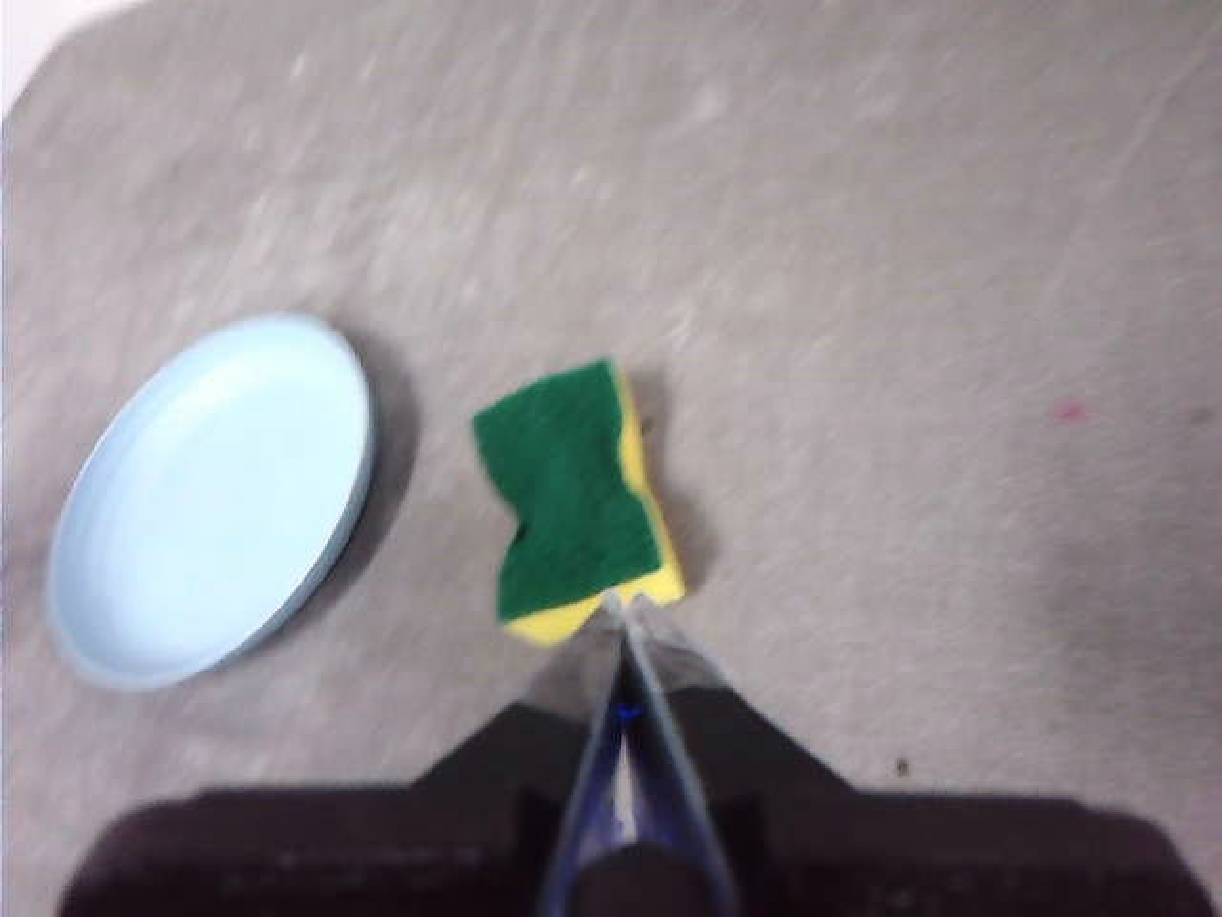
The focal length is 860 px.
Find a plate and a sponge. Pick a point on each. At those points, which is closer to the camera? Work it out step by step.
Plate: pixel (210, 514), depth ≈ 45.1 cm
Sponge: pixel (562, 453), depth ≈ 33.7 cm
Depths: 33.7 < 45.1
Answer: sponge
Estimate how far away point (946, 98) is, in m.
0.379
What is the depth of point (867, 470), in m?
0.318
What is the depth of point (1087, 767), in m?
0.250
